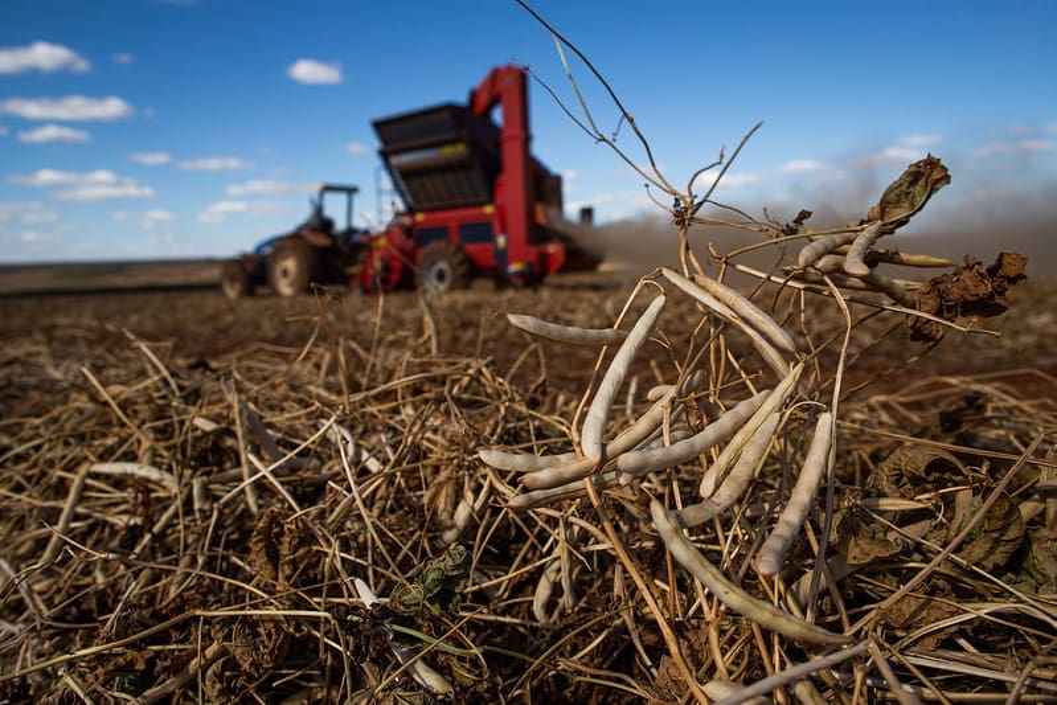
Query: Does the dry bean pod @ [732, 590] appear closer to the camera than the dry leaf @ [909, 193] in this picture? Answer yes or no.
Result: Yes.
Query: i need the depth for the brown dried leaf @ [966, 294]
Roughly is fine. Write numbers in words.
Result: Three hundred ninety-seven millimetres.
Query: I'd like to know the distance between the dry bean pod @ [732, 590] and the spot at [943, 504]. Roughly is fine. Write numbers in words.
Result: Two hundred twenty-four millimetres.
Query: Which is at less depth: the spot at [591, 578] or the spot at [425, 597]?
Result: The spot at [425, 597].
